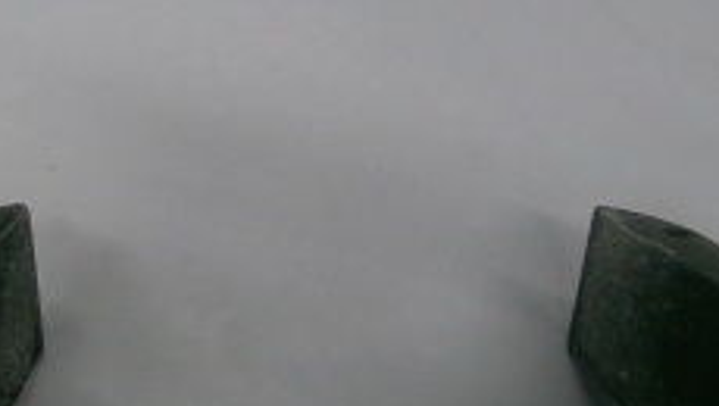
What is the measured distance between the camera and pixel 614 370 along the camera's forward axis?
0.348ft

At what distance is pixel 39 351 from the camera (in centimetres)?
12.8

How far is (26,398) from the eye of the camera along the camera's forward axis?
0.409ft

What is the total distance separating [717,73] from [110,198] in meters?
0.150

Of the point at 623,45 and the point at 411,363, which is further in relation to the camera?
the point at 623,45

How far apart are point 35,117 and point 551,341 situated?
12.5 cm

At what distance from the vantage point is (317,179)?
6.12 inches

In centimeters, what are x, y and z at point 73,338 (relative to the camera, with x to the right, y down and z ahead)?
(-5.9, 2.8, 13.2)

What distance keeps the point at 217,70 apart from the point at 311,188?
0.038 meters

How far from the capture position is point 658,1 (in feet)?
0.626

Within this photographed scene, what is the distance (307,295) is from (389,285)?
0.018m

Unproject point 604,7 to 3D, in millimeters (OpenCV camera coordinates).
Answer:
(61, -50, 187)

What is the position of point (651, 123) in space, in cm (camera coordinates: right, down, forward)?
(6.8, -1.9, 17.5)

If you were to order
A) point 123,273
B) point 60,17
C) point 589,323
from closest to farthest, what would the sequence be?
point 589,323, point 123,273, point 60,17

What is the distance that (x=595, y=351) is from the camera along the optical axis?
11.5cm

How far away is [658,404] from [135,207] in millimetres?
105

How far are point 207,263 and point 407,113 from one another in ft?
0.196

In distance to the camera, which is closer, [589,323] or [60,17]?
[589,323]

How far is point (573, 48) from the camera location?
181 mm

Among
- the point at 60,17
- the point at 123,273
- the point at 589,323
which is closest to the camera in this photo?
the point at 589,323

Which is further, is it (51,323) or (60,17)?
(60,17)

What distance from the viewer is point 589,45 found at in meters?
0.182

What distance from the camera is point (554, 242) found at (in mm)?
159
